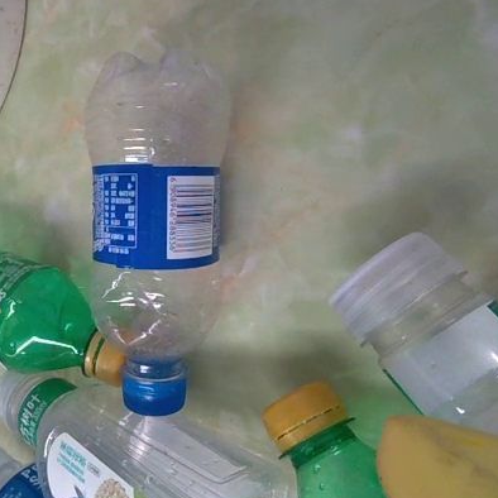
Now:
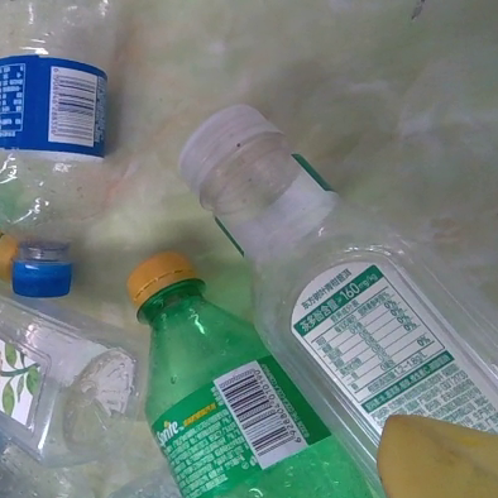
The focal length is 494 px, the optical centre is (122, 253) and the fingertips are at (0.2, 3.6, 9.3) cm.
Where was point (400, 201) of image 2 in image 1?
out of view
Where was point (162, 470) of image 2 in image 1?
out of view
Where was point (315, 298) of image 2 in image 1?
out of view
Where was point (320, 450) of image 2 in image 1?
out of view
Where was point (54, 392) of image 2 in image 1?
out of view
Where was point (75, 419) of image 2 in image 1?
out of view
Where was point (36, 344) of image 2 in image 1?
[171, 496]
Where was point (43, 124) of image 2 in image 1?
[160, 241]
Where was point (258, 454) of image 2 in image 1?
out of view
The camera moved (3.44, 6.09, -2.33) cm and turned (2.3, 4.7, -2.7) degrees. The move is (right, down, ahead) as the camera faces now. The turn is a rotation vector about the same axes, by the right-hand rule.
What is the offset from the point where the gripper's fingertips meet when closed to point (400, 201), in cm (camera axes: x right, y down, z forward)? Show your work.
Match in image 1: out of view, so can't triangulate
Estimated depth ≈ 18.6 cm
Right of the camera = (x − centre x) × depth ÷ focal length = (400 − 122) × 18.6 ÷ 494 = 10.5 cm
Down from the camera = (y − centre y) × depth ÷ focal length = (201 − 253) × 18.6 ÷ 494 = -2.0 cm
From the fingertips = (right, down, depth) − fingertips = (10.5, -2.0, 18.6) − (0.2, 3.6, 9.3) = (10.3, -5.6, 9.3) cm
Would closing now pinch that exact spot? no
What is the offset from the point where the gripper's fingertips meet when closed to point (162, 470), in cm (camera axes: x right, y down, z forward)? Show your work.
Match in image 1: out of view, so can't triangulate
Estimated depth ≈ 22.0 cm
Right of the camera = (x − centre x) × depth ÷ focal length = (162 − 122) × 22.0 ÷ 494 = 1.8 cm
Down from the camera = (y − centre y) × depth ÷ focal length = (470 − 253) × 22.0 ÷ 494 = 9.7 cm
From the fingertips = (right, down, depth) − fingertips = (1.8, 9.7, 22.0) − (0.2, 3.6, 9.3) = (1.6, 6.1, 12.7) cm
Would closing now pinch that exact spot? no
